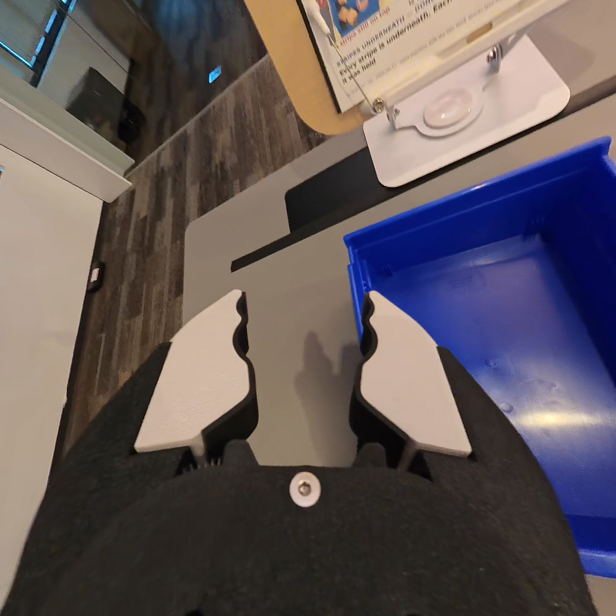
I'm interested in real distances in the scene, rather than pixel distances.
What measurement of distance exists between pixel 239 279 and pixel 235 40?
3.251 meters

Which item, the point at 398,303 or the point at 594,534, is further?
the point at 398,303

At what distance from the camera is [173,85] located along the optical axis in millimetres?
2935

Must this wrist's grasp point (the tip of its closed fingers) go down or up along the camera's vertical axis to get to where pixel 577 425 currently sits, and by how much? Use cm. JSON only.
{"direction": "down", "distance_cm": 11.3}

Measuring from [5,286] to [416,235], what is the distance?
2.908m

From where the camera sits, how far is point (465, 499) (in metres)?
0.052

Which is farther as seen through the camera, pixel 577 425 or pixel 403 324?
pixel 577 425

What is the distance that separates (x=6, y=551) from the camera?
1575 mm

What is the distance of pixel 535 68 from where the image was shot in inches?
12.92

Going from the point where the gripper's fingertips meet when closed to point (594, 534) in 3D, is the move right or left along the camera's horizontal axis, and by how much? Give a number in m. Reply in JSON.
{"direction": "right", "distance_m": 0.216}

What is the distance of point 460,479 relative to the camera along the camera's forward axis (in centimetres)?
5.5

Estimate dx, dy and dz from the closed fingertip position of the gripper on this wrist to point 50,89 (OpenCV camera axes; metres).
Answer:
(-2.637, -2.226, 2.504)

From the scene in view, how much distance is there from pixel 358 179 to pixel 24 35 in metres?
4.629

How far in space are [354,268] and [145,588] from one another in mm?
259

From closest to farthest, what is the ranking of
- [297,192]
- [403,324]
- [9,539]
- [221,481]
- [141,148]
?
1. [221,481]
2. [403,324]
3. [297,192]
4. [9,539]
5. [141,148]

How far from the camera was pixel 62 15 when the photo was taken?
9.983 feet

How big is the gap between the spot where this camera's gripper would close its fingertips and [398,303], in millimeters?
223

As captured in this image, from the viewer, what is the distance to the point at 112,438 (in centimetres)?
6.1

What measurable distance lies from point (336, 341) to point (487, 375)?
0.174 m

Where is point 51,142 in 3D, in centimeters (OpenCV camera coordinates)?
(-220.3, -141.6, 221.7)

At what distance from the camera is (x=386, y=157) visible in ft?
1.303

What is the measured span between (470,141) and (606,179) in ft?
0.615

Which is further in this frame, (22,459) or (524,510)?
(22,459)

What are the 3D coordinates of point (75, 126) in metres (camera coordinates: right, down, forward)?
(-2.171, -1.690, 2.411)

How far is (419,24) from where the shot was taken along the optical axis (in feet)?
0.728

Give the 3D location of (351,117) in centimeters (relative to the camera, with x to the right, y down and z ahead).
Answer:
(4.7, -20.5, 27.8)

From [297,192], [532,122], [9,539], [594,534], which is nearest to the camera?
[594,534]
